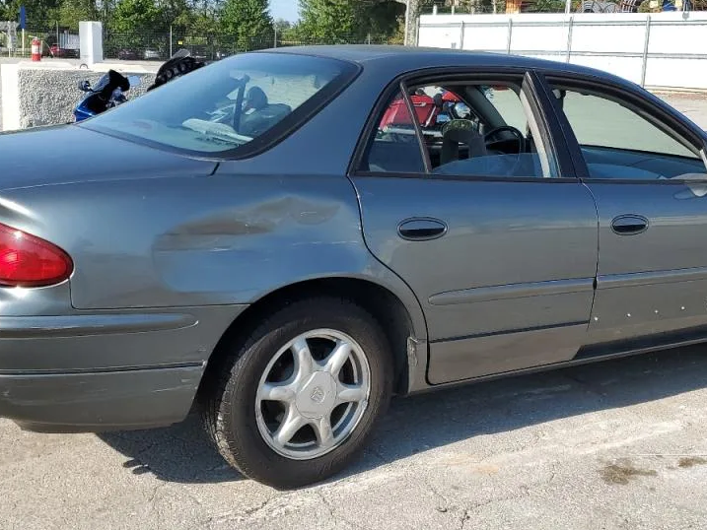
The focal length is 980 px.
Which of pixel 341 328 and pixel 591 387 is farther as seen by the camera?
pixel 591 387

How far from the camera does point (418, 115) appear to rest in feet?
12.4

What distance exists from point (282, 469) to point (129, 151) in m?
1.26

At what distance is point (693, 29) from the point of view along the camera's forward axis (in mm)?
31128

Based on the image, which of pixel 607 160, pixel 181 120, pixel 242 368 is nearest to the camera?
pixel 242 368

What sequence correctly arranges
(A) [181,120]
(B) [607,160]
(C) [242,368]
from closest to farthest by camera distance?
(C) [242,368], (A) [181,120], (B) [607,160]

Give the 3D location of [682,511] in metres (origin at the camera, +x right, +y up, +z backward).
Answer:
(1.19, -0.89, -3.50)

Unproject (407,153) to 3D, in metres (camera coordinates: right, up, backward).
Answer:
(0.21, 0.43, -3.72)

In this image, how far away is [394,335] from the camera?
146 inches

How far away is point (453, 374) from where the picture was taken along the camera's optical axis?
12.6ft

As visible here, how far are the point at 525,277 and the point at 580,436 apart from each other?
785mm

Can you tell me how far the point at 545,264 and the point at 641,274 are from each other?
571mm

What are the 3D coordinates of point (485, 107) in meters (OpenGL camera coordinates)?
(0.58, 0.69, -4.31)

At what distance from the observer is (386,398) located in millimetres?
3682

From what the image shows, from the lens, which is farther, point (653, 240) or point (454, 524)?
point (653, 240)

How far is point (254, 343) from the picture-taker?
10.8ft

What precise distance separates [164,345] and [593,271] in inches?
74.2

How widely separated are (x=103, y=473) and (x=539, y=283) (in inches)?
72.5

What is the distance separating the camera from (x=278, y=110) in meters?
3.64

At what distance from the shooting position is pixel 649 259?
4.25 metres

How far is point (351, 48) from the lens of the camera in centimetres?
410

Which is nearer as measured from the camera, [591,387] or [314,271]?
[314,271]

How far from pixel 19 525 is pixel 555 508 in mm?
1837
